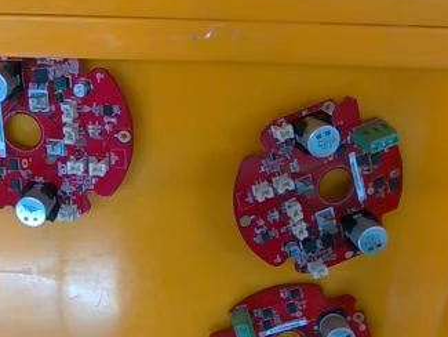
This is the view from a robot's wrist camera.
Please work out how wide the round red circuit board at pixel (279, 205) is. Tell me briefly.
Probably around 9.0 centimetres.
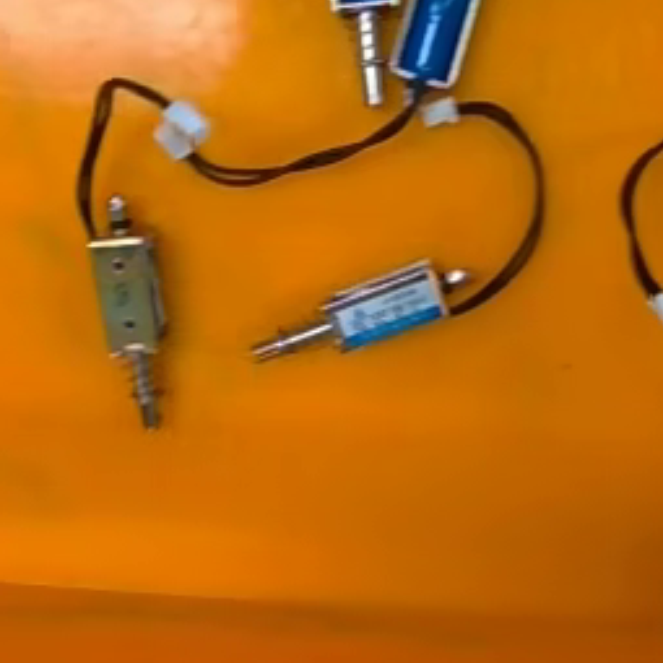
Please work out how wide the white connector at pixel (183, 128) is. Tell me briefly.
Probably around 1.2 centimetres.
